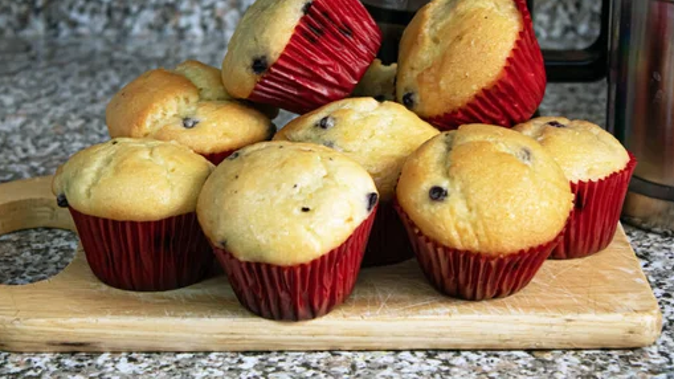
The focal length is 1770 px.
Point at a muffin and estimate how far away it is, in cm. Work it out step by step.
Position in the image: (289, 227)
Edge pixels: (270, 142), (307, 318)
Apparent span = sqrt((307 - 270)^2 + (318 - 142)^2) = 180 px
Real span: about 7.1 cm
Distance = focal length * real span / apparent span = 1770 * 7.1 / 180 = 69.8 cm
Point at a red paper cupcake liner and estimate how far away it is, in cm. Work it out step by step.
Position in the image: (474, 267)
Edge pixels: (417, 257), (532, 276)
Apparent span = sqrt((532 - 417)^2 + (276 - 257)^2) = 117 px
Real span: about 4.7 cm
Distance = focal length * real span / apparent span = 1770 * 4.7 / 117 = 71.1 cm
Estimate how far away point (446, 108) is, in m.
0.765
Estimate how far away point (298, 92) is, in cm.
77.2
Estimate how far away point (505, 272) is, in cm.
71.0
